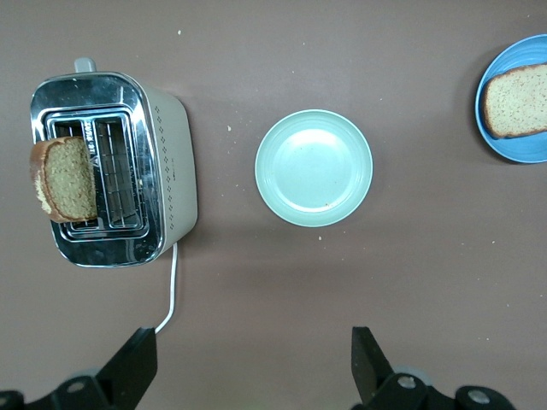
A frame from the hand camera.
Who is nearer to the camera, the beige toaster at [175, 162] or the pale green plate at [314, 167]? The beige toaster, I think.
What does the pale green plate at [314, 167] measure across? About 199 millimetres, judging by the image.
